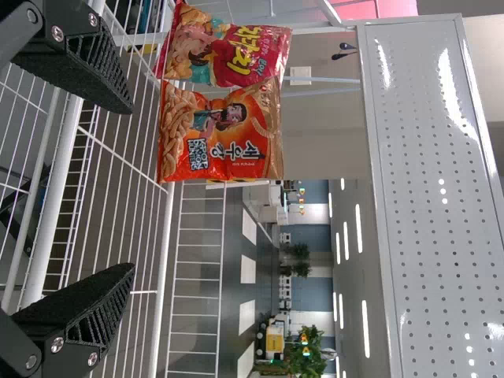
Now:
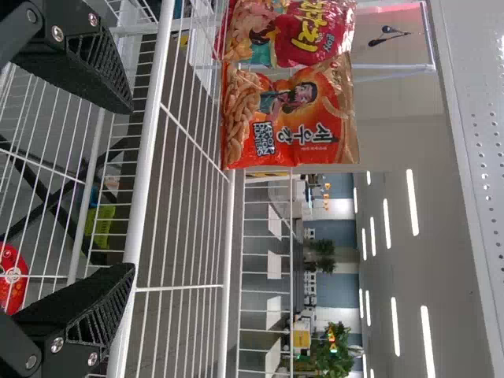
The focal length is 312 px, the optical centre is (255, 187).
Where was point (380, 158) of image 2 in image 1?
[351, 166]
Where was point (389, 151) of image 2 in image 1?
[359, 159]
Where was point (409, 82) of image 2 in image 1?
hidden
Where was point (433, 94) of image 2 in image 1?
hidden
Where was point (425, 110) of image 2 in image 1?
hidden
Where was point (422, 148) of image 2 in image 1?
hidden
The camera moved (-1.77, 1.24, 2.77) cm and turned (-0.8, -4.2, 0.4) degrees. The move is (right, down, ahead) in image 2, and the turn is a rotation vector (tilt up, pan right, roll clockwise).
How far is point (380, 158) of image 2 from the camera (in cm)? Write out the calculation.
In image 1: (351, 166)
Lens distortion: small
Without the rotation = (351, 166) rotated by (0.8, 4.2, -0.4) degrees = (377, 160)
Disparity in x = 377 − 380 = -3 px, too small to triangulate
Estimated depth ≈ 193.1 cm
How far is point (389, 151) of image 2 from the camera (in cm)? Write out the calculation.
In image 1: (359, 159)
Lens distortion: small
Without the rotation = (359, 159) rotated by (0.8, 4.2, -0.4) degrees = (385, 153)
Disparity in x = 385 − 389 = -4 px, too small to triangulate
Estimated depth ≈ 184.8 cm
